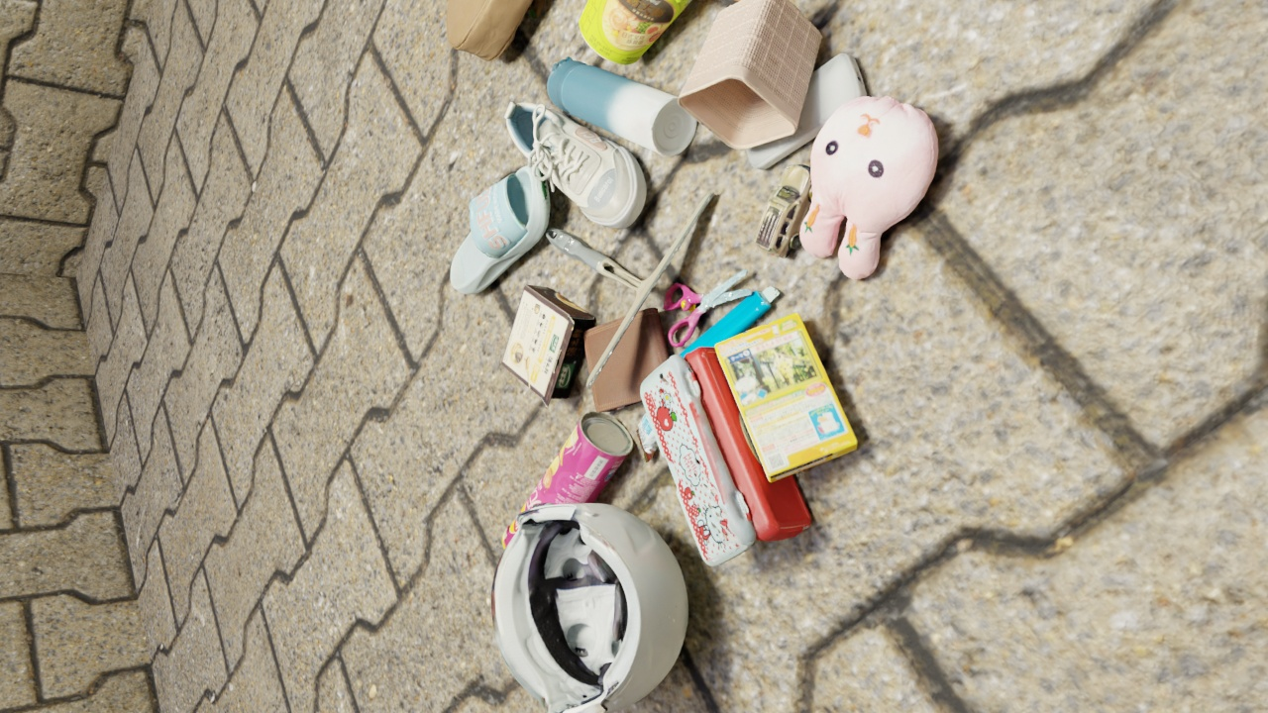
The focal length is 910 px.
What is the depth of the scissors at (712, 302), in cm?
95.3
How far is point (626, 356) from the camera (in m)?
1.02
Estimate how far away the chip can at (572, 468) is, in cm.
108.2
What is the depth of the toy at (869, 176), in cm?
80.7
